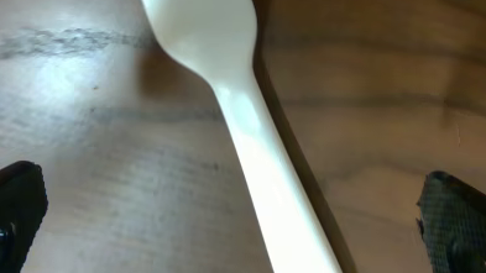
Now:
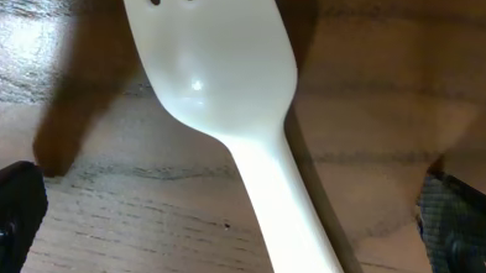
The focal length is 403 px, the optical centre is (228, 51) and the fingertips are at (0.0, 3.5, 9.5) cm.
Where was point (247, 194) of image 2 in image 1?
[230, 136]
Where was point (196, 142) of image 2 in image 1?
[190, 86]
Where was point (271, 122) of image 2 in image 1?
[240, 59]
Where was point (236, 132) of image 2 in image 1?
[214, 67]
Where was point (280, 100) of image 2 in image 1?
[245, 40]
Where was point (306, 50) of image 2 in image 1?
[268, 6]
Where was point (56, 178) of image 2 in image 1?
[79, 121]
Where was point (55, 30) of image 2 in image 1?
out of view
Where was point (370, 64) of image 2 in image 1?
[318, 19]
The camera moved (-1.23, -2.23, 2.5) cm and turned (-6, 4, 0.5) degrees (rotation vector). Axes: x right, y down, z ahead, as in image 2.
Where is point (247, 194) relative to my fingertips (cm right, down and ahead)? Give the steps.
Same point in image 1: (230, 136)
Lens distortion: small
Corrected for the turn = (230, 136) rotated by (6, -4, -0.5) degrees = (203, 93)
Shift in y = 93 - 194 = -101 px
Pixels from centre = 93 - 51 = 42 px
Depth = (focal length * move down - pixels from centre * move ahead) / shift = (403 * (-2.23) - 42 * 2.5) / (-101) = (-898.69 - 105) / (-101) = -1003.69 / (-101) = 9.9 cm
Right of the camera = (x - centre x) * depth / focal length = (247 - 228) * 9.9 / 403 = 0.5 cm
Down from the camera = (y - centre y) * depth / focal length = (194 - 51) * 9.9 / 403 = 3.5 cm
From the fingertips = (right, down, depth) - fingertips = (0.5, 3.5, 9.9) - (0.0, 3.5, 9.5) = (0.5, 0.0, 0.4) cm
Would closing now pinch that exact spot? yes
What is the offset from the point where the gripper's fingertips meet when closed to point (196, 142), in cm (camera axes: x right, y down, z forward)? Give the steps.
Same point in image 1: (190, 86)
Lens distortion: small
Corrected for the turn = (190, 86) rotated by (6, -4, -0.5) degrees = (162, 44)
Shift in y = 44 - 142 = -98 px
Pixels from centre = 44 - 51 = -7 px
Depth = (focal length * move down - pixels from centre * move ahead) / shift = (403 * (-2.23) - (-7) * 2.5) / (-98) = (-898.69 - (-17.5)) / (-98) = -881.19 / (-98) = 9.0 cm
Right of the camera = (x - centre x) * depth / focal length = (196 - 228) * 9.0 / 403 = -0.7 cm
Down from the camera = (y - centre y) * depth / focal length = (142 - 51) * 9.0 / 403 = 2.0 cm
From the fingertips = (right, down, depth) - fingertips = (-0.7, 2.0, 9.0) - (0.0, 3.5, 9.5) = (-0.7, -1.5, -0.5) cm
Would closing now pinch that exact spot? maybe
